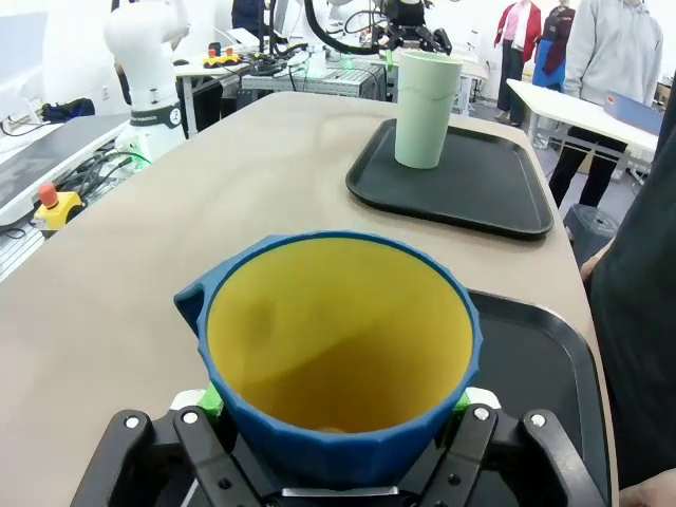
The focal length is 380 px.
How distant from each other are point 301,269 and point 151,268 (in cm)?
26.7

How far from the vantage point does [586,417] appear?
219 millimetres

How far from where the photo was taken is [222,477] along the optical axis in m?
0.071

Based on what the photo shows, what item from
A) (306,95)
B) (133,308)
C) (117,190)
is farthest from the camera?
(306,95)

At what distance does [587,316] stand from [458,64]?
1.127 ft

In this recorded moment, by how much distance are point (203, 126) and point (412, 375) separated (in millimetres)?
2331

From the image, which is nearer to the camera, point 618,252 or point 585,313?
point 585,313

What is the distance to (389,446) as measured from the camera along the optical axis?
78 millimetres

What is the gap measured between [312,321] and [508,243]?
0.325 metres

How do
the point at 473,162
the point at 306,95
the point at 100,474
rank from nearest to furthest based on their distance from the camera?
1. the point at 100,474
2. the point at 473,162
3. the point at 306,95

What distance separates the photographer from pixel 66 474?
17.4 centimetres

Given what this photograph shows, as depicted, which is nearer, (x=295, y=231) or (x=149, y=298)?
(x=149, y=298)

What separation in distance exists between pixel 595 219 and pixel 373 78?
4.268 ft

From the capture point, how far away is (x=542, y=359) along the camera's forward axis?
0.267 meters

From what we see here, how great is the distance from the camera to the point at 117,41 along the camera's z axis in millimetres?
568

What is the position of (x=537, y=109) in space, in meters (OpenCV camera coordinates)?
(0.630, -0.483, 1.037)

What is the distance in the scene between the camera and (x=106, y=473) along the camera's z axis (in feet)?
0.215

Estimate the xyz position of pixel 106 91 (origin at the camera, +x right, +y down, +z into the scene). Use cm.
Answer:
(-188.8, -137.5, 247.3)

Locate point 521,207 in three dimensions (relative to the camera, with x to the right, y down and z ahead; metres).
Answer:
(0.238, -0.070, 0.458)

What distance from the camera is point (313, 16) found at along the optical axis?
708 millimetres

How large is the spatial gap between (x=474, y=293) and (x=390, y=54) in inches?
20.01

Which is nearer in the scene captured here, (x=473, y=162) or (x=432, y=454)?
(x=432, y=454)

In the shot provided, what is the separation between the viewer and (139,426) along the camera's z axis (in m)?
0.083
